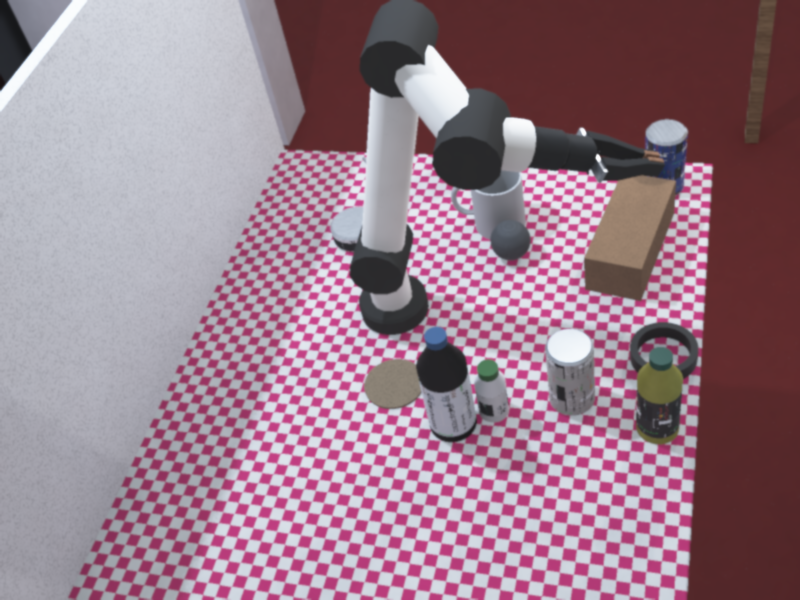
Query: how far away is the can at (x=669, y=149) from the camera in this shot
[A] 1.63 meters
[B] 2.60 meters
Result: A
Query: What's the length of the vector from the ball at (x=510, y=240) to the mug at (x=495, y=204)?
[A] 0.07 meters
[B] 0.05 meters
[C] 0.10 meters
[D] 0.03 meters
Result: A
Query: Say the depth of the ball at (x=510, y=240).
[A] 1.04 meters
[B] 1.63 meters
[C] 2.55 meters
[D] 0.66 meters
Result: B
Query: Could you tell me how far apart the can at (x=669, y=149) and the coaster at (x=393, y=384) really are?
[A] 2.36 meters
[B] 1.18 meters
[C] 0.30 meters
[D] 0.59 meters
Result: D
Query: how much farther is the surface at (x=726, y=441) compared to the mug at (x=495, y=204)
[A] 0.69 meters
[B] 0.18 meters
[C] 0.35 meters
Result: A
